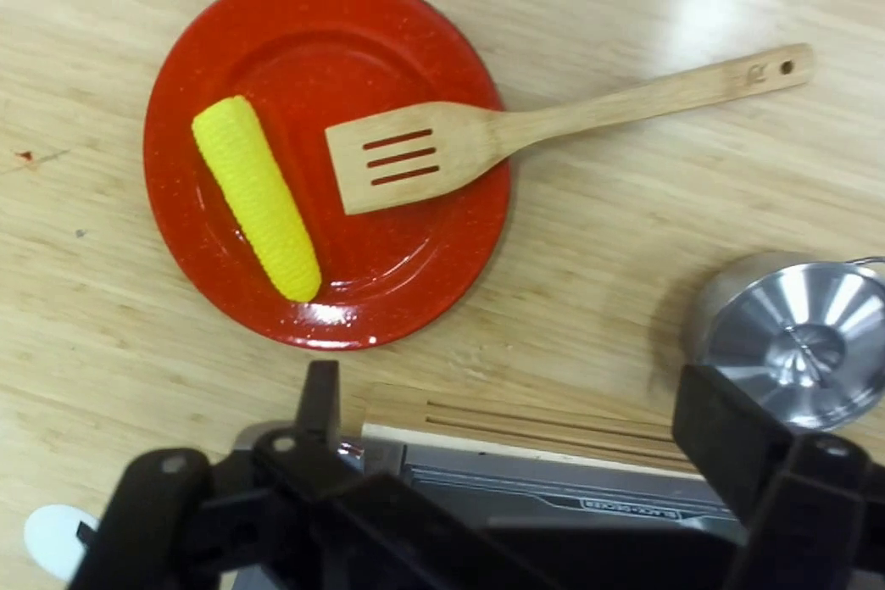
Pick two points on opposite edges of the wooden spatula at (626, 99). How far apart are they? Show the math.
Actual size ≈ 30.1 cm
Edge pixels: (335, 173), (812, 53)
Size in the image = sqrt((812 - 335)^2 + (173 - 53)^2) = 492 px
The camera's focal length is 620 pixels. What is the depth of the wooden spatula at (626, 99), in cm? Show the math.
Distance from the camera = focal length * actual size / size in the image = 620 * 30.1 / 492 = 37.9 cm
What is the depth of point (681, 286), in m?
0.442
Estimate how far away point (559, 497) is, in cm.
41.5
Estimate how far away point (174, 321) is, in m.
0.501
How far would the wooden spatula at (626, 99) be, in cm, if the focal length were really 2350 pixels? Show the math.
Distance from the camera = focal length * actual size / size in the image = 2350 * 30.1 / 492 = 143.8 cm
